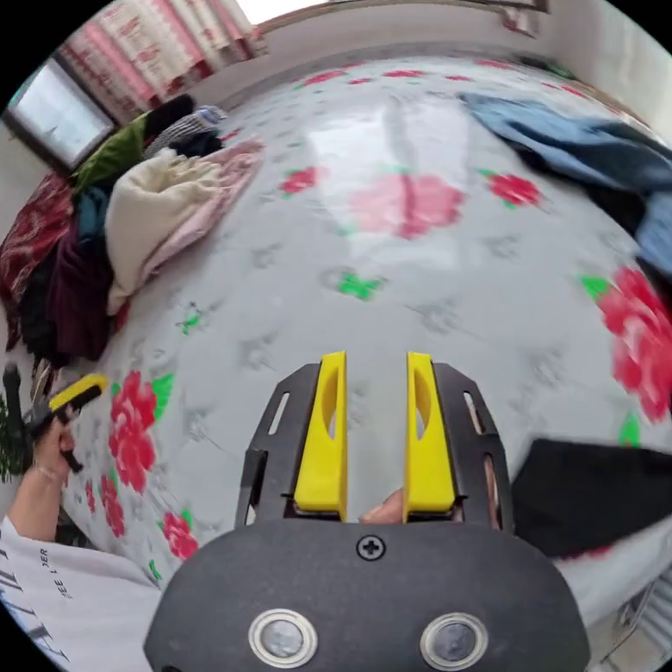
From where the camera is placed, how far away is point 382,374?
0.810 feet

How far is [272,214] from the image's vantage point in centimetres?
40.9

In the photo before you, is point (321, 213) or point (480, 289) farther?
point (321, 213)

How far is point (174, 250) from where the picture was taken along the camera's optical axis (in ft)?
1.530

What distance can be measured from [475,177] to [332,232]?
0.851 feet

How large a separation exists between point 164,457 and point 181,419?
0.078 metres

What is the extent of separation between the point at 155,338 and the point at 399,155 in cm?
57.7

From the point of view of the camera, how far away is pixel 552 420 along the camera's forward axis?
0.174m

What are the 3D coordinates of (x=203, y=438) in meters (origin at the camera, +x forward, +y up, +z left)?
(0.288, -0.135, 0.185)

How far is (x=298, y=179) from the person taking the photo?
431 millimetres

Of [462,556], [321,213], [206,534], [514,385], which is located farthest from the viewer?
[321,213]

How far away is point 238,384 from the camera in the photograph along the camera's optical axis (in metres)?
0.298

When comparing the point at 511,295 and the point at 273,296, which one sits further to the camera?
the point at 273,296

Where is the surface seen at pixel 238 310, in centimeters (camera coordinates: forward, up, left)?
(34.6, 3.9, 14.5)

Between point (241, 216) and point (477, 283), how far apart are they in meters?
0.442

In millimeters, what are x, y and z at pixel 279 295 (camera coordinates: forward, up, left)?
(329, 56, 78)

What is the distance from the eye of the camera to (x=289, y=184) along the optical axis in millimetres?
434

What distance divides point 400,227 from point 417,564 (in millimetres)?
348

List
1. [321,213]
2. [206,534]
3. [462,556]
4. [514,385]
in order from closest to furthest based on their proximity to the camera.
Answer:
[462,556] < [514,385] < [206,534] < [321,213]

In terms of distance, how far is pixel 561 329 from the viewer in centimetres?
20.1

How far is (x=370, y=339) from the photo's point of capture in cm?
26.6

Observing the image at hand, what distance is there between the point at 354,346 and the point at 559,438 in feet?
0.818

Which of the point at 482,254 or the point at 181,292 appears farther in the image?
the point at 181,292
